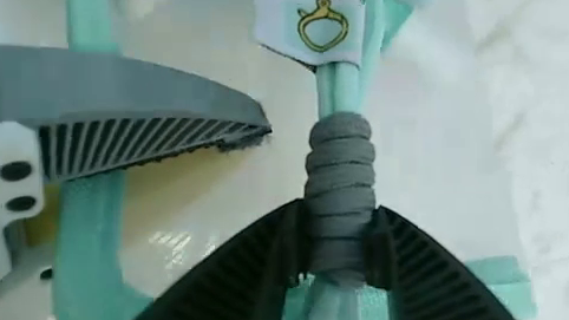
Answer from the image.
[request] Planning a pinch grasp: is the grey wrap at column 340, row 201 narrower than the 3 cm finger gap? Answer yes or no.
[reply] Yes
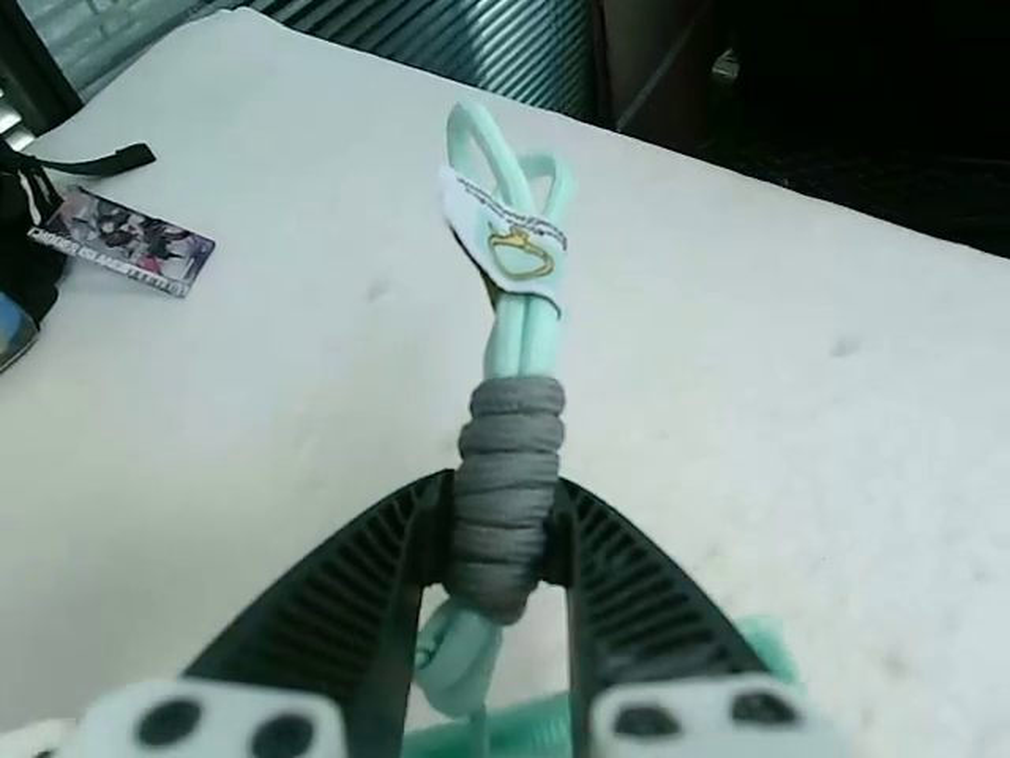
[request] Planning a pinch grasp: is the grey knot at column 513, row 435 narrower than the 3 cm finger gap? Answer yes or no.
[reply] Yes
